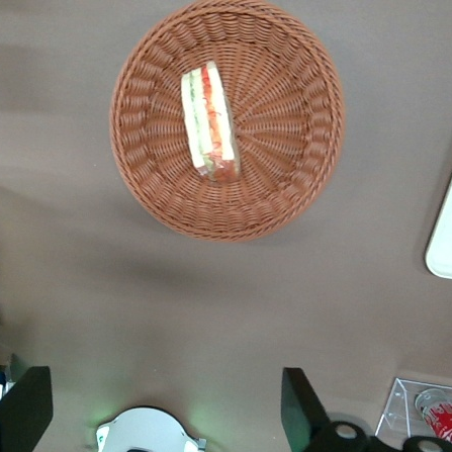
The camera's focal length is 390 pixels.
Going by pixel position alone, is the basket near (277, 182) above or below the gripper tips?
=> above
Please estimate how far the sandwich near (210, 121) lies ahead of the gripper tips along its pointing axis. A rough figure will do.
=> approximately 31 centimetres
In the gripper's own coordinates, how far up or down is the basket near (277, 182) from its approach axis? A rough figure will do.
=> up: 8 centimetres
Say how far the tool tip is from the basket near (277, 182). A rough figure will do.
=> approximately 43 centimetres
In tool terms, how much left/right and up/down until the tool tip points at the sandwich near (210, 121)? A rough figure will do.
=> right: 3 centimetres, up: 15 centimetres
